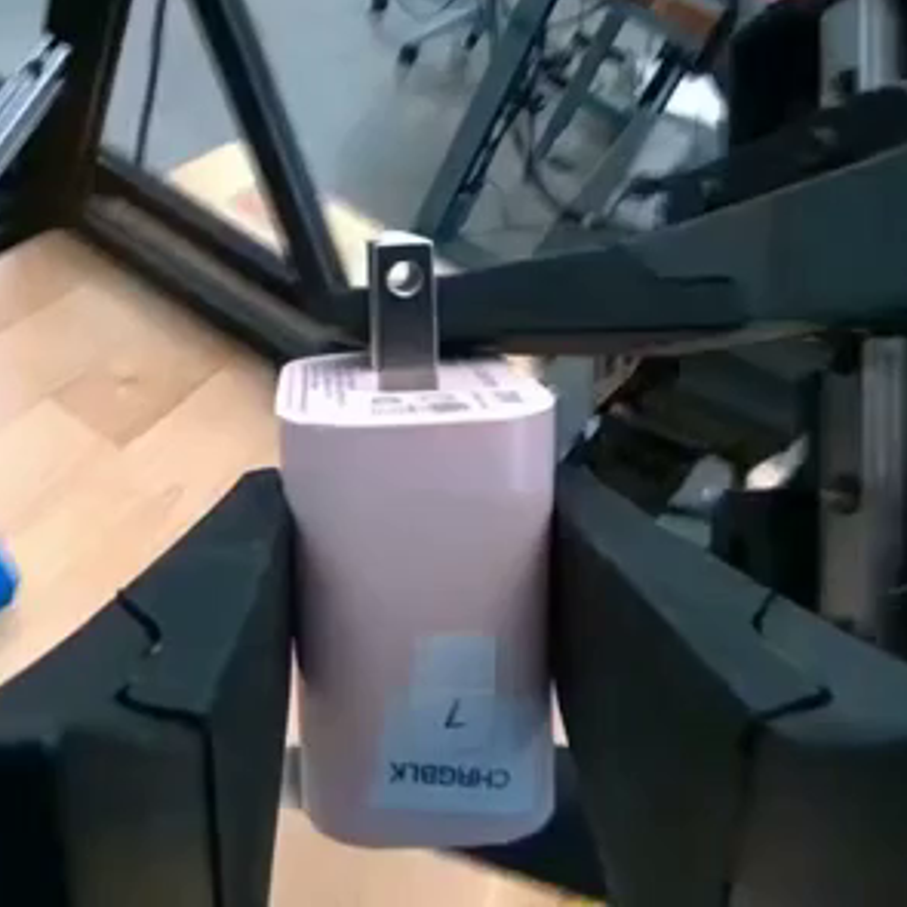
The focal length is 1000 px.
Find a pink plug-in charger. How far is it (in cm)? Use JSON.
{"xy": [413, 435], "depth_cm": 9.2}
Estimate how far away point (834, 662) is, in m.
0.064
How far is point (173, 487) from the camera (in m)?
0.470
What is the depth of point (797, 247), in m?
0.119
